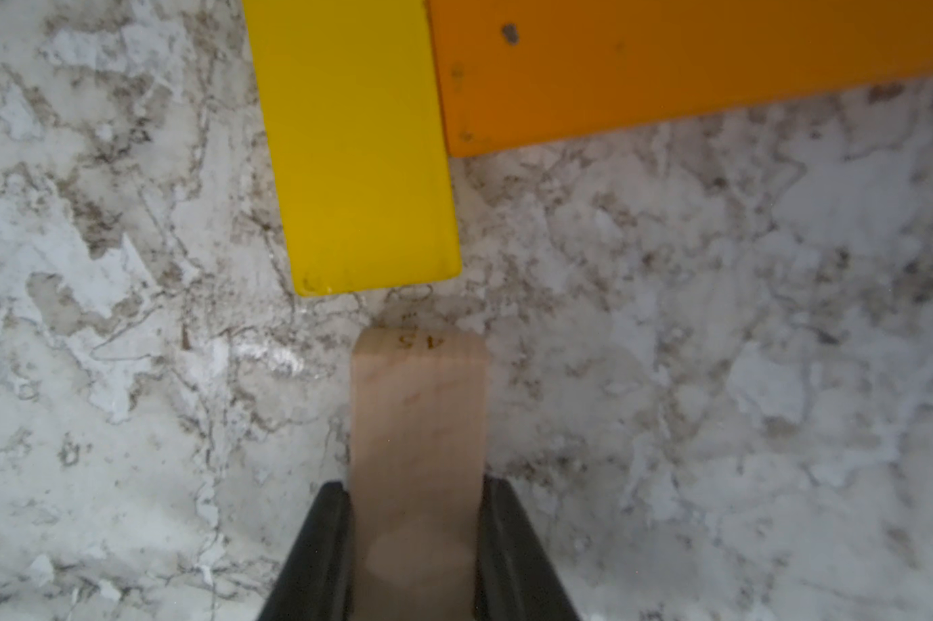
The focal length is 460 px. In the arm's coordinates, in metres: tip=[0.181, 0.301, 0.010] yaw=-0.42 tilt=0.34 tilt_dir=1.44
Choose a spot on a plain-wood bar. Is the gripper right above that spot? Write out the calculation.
Plain-wood bar: pixel (418, 412)
Going straight down, the gripper lands at: (405, 512)
Error right in the image: about 0.004 m
Error up in the image: about 0.026 m
Image right, in the arm's axes = (cos(yaw), sin(yaw)) = (cos(-0.42), sin(-0.42)) = (0.913, -0.408)
Image up, in the arm's axes = (-sin(yaw), cos(yaw)) = (0.408, 0.913)
Move = error right * image right + error up * image up = 0.004 * (0.913, -0.408) + 0.026 * (0.408, 0.913) = (0.014, 0.022) m
Target = tip + move = (0.181, 0.301) + (0.014, 0.022) = (0.195, 0.323) m
Distance to move = sqrt(0.014^2 + 0.022^2) = 0.026 m
Lined up (within 0.02 m)? 0.026 >= 0.02, so no
